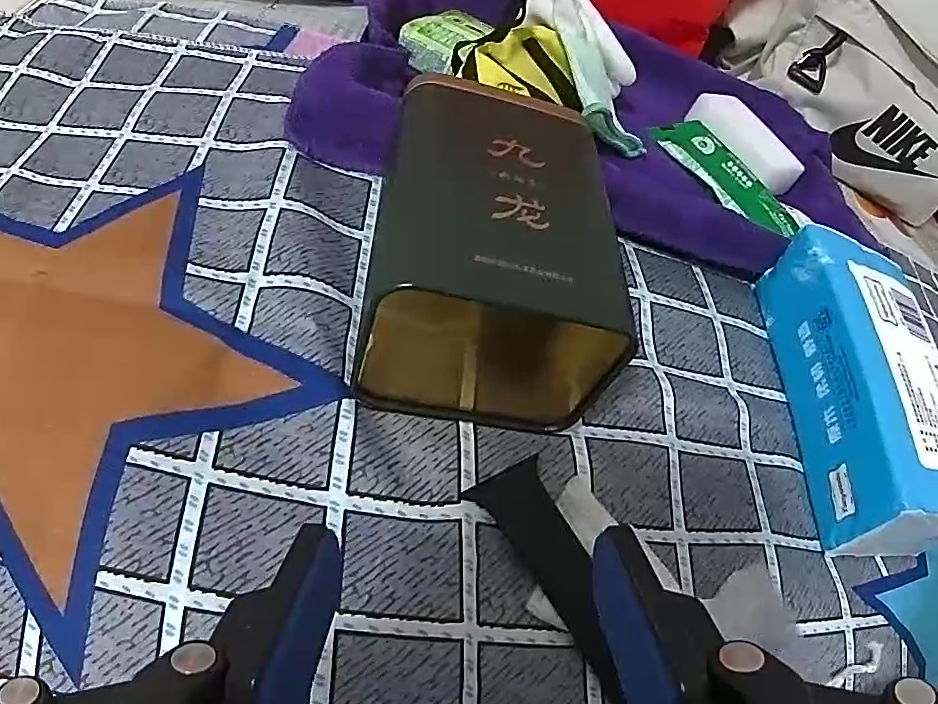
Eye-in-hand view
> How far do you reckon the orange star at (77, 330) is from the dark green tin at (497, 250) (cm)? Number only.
14.5
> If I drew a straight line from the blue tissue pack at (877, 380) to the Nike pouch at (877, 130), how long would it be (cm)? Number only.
34.1
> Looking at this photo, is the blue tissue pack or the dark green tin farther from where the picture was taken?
blue tissue pack
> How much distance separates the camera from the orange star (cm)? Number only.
18.2
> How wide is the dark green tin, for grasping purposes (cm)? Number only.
7.8
